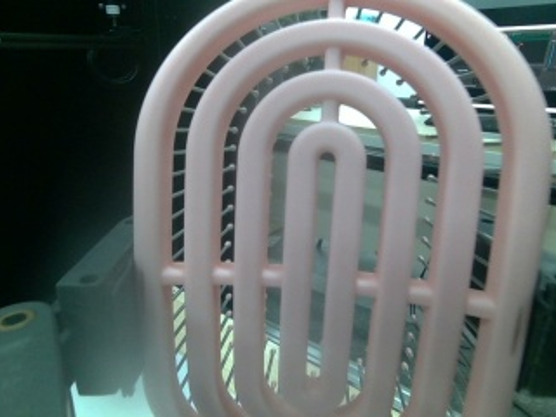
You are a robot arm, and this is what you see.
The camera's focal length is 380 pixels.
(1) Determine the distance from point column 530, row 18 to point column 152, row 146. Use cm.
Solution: 159.4 cm
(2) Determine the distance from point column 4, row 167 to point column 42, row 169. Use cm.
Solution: 10.5 cm
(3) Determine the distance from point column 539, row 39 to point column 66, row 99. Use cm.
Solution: 157.2 cm
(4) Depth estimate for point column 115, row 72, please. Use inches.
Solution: 51.5 in
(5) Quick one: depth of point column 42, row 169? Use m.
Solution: 1.183 m
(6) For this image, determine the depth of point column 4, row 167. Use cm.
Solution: 110.0 cm
